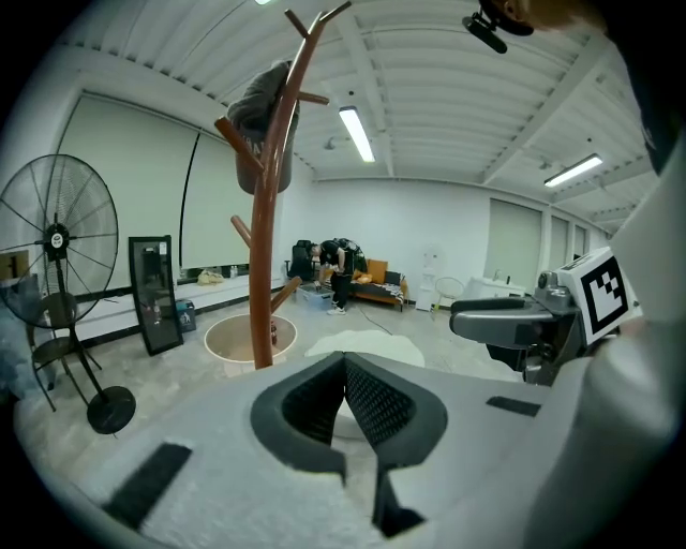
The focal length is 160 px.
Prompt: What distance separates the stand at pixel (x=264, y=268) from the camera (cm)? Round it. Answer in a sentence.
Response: From the viewpoint of this photo, the stand at pixel (x=264, y=268) is 22 centimetres away.

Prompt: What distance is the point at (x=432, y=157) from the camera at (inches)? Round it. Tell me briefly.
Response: The point at (x=432, y=157) sits 92 inches from the camera.

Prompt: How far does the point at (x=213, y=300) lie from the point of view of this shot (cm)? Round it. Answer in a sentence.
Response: Along the camera's viewing axis, the point at (x=213, y=300) is 200 centimetres out.

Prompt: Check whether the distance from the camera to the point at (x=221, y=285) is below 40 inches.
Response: no

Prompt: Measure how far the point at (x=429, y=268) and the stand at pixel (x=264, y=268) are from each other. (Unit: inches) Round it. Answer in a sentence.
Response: The vector from the point at (x=429, y=268) to the stand at pixel (x=264, y=268) has a length of 131 inches.

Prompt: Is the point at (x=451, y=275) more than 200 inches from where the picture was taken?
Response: no

